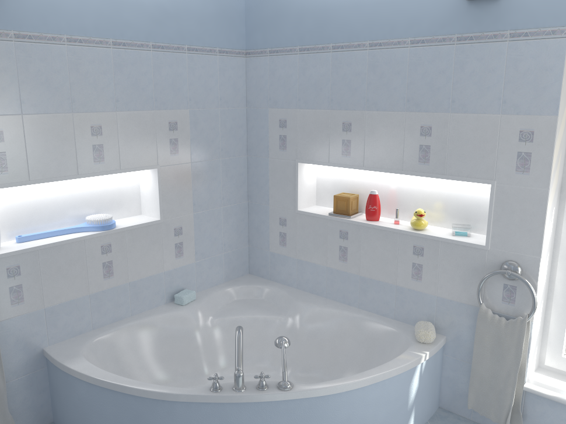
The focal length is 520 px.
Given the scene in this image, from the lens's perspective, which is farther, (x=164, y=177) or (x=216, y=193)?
(x=216, y=193)

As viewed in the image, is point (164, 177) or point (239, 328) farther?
point (164, 177)

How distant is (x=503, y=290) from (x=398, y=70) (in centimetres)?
128

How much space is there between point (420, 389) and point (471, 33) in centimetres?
183

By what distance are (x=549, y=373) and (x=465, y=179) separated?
3.65 ft

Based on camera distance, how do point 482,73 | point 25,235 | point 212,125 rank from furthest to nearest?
point 212,125, point 25,235, point 482,73

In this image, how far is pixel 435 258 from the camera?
284cm

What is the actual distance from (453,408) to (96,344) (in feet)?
6.67

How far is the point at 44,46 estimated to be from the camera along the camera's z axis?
252 cm

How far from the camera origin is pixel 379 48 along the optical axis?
112 inches

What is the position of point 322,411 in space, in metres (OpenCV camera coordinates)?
(0.18, 0.93, 2.41)

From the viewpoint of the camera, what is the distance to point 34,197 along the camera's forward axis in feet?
9.11

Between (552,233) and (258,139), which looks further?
(258,139)

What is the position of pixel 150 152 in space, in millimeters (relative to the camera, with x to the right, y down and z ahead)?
(-785, -352, 3061)

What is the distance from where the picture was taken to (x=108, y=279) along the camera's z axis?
9.77 feet

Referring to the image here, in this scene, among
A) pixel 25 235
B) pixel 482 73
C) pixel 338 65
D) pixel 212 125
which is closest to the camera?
pixel 482 73

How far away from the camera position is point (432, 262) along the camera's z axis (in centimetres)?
286

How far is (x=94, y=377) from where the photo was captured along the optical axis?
2.46 meters

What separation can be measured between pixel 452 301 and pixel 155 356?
1.75 meters

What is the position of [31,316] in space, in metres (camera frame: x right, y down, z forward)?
(-1.30, 0.54, 2.67)

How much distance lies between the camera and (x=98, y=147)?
9.21 ft

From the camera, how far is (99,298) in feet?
9.68

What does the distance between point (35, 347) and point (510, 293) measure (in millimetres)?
2461
